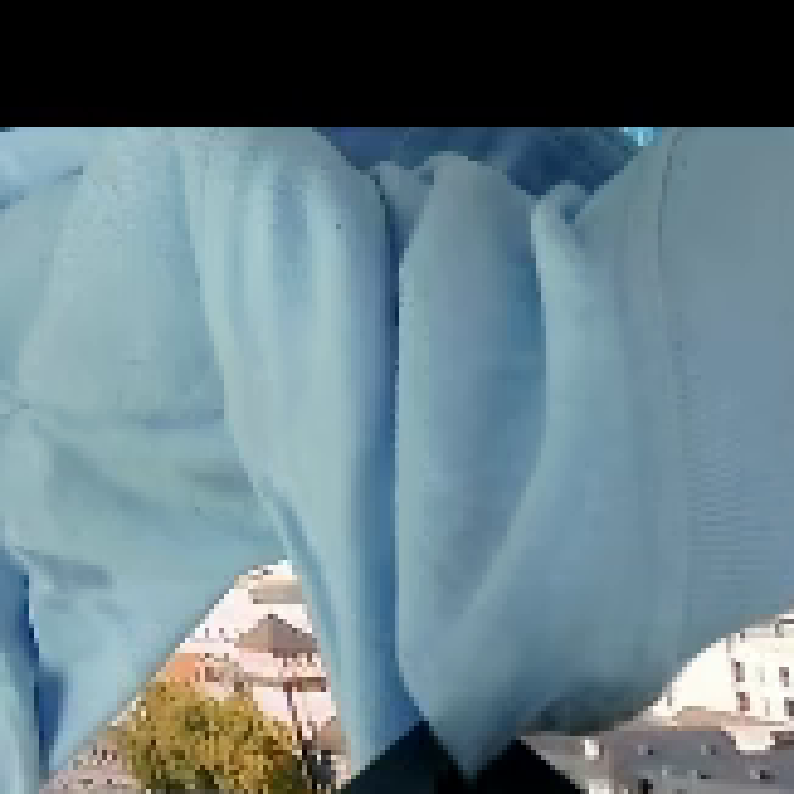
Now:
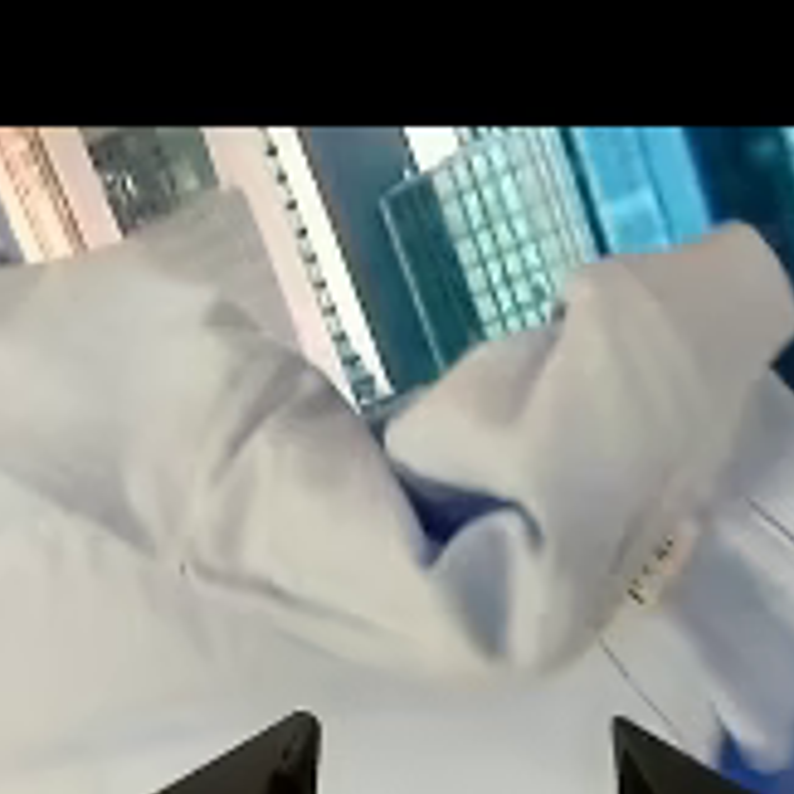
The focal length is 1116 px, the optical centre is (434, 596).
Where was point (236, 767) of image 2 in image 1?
on the gripper
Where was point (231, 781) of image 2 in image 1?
on the gripper
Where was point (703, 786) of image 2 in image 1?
on the gripper
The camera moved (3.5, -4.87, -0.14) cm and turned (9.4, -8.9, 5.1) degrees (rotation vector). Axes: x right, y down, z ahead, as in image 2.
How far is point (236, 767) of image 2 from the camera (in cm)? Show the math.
Same point in image 1: it moves with the camera, so can't triangulate
Estimated depth ≈ 14.1 cm
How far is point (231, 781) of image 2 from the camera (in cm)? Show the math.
Same point in image 1: it moves with the camera, so can't triangulate
Estimated depth ≈ 13.6 cm
